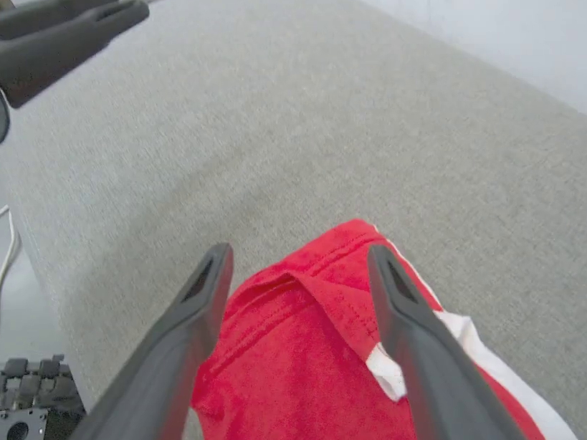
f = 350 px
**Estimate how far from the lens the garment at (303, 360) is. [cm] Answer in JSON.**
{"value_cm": 17.9}

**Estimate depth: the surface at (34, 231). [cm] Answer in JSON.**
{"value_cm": 29.0}

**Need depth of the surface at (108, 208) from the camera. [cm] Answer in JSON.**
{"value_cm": 29.4}

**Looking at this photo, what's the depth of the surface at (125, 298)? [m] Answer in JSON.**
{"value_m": 0.250}

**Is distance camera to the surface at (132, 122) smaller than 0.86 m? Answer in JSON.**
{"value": true}

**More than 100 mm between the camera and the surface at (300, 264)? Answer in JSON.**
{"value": true}

